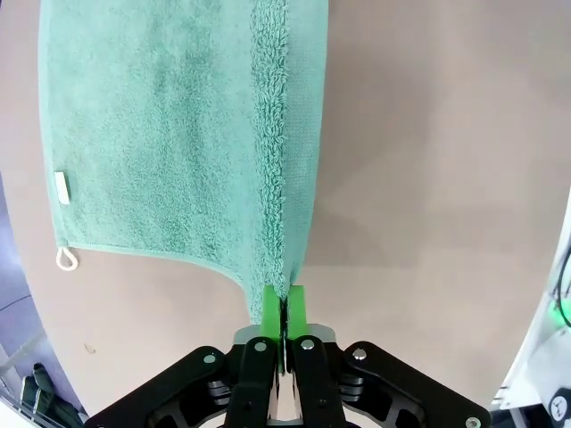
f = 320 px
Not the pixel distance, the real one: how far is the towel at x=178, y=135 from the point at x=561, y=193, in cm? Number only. 30.8
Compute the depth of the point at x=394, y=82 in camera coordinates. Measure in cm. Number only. 19.4
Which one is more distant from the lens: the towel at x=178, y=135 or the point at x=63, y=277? point at x=63, y=277
